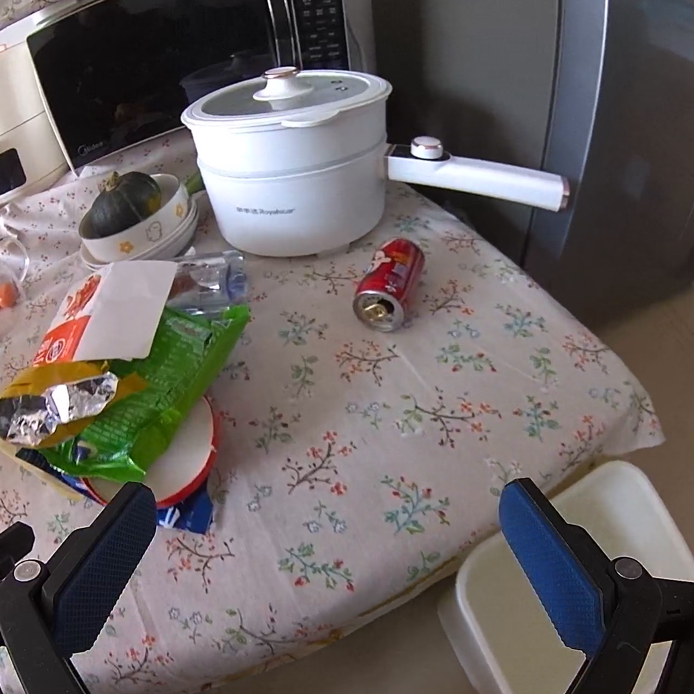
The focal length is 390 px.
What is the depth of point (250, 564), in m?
0.24
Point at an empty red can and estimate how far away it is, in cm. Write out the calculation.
Pixel: (388, 284)
Opposite edges: (364, 276), (413, 292)
Span in pixels = √((413 - 364)² + (292 - 276)²) = 52 px
Actual span ≈ 4.6 cm
Depth = focal length × actual span / span in pixels = 390 × 4.6 / 52 = 34.5 cm
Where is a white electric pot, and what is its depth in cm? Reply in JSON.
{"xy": [291, 173], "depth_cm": 34.5}
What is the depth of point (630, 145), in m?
0.34
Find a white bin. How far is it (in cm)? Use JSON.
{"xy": [521, 620], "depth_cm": 30.9}
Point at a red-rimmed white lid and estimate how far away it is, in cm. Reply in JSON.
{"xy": [190, 456], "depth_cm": 25.3}
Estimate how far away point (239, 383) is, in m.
0.34
